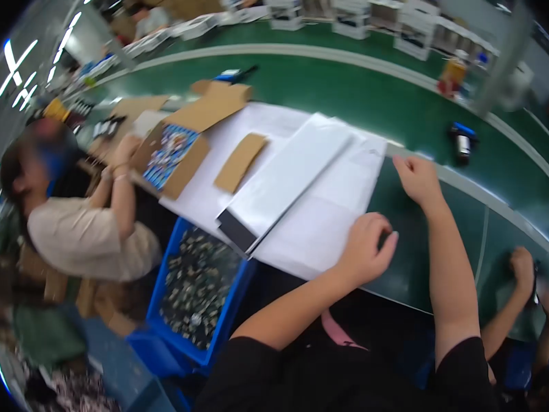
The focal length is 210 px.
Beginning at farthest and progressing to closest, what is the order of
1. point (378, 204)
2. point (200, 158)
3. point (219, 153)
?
point (200, 158)
point (219, 153)
point (378, 204)

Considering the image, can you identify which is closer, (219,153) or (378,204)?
(378,204)

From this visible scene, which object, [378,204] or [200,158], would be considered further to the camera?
[200,158]

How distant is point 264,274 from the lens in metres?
0.649

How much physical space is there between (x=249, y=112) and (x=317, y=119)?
0.658ft

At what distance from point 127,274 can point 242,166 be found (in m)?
0.636

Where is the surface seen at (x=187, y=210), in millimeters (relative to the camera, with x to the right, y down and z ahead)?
(-218, 9, 495)

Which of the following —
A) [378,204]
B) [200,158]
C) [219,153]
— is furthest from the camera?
[200,158]

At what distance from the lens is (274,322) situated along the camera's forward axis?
0.309 metres

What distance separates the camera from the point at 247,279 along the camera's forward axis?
568mm

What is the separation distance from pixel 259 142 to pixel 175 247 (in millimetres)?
420

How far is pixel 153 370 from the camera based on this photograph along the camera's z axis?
2.373ft

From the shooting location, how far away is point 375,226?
325 millimetres

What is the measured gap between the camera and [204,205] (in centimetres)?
48.2

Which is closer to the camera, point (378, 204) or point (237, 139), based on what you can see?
point (378, 204)

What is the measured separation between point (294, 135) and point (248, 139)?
0.115 metres

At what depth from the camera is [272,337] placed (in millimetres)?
300

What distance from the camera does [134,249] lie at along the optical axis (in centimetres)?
64.0

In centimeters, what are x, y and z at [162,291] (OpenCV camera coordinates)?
(-37.7, 27.9, 59.0)

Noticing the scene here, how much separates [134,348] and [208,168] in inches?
42.45

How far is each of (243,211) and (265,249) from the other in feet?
0.297

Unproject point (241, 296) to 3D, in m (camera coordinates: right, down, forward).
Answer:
(-0.098, 0.260, 0.566)

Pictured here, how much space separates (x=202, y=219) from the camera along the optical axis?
472 millimetres
